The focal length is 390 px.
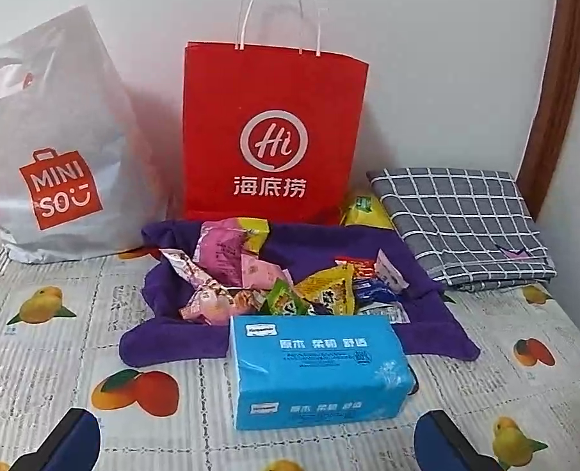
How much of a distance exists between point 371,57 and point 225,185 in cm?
32.3

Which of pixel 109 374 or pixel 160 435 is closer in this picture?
pixel 160 435

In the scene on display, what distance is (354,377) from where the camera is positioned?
0.988 ft

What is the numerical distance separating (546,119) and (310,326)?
2.290ft

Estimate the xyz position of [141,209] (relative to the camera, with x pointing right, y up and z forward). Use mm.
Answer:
(-189, 37, 481)

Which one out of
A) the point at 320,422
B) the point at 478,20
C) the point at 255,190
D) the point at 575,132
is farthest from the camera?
the point at 575,132

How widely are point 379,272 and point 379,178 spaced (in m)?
0.21

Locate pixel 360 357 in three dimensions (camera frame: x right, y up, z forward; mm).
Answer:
(61, -102, 319)

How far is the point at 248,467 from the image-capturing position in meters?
0.27

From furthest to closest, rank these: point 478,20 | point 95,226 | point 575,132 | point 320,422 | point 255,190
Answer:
point 575,132, point 478,20, point 255,190, point 95,226, point 320,422

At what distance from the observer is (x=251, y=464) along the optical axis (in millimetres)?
275

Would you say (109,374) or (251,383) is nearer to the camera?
(251,383)

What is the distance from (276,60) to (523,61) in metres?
0.54

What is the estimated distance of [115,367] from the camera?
1.101 ft

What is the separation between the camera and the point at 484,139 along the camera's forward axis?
70.4cm

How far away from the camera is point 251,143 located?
0.48m

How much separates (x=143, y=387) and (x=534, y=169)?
82.4 cm

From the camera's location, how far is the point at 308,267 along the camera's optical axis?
1.716 feet

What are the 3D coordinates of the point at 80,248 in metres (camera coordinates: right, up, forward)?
(-0.275, -0.009, 0.468)

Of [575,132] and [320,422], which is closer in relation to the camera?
[320,422]

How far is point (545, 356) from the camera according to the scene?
439 mm

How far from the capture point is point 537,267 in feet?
1.95

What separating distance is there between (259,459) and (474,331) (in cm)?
32.9
